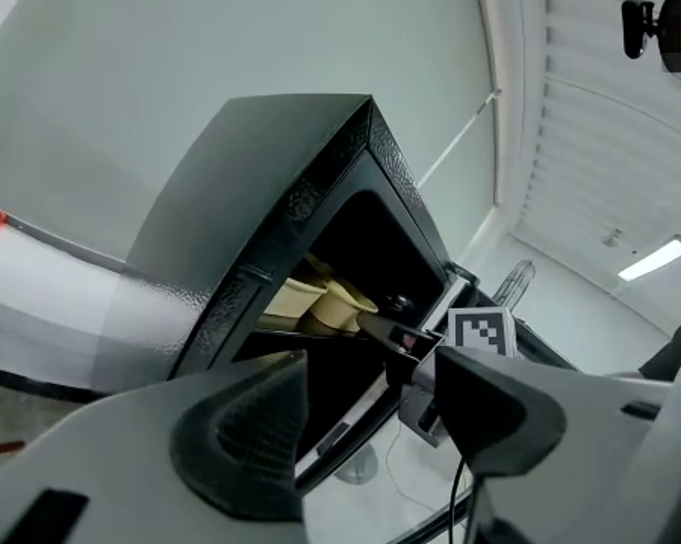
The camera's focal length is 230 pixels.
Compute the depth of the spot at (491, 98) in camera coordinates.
117.1 cm
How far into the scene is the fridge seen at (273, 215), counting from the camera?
10.8 cm
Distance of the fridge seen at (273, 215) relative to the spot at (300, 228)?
1.8 cm
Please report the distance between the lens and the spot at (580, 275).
242.2 cm
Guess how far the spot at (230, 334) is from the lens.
13.2 cm
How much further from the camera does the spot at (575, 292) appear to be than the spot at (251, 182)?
232.7 cm
